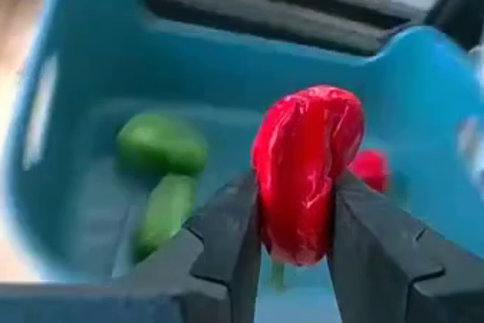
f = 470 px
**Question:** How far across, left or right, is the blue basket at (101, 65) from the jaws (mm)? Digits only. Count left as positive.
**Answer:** 82

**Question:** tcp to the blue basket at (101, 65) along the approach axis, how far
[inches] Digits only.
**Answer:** 4.6

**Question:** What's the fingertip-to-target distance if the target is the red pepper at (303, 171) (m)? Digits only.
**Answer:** 0.020

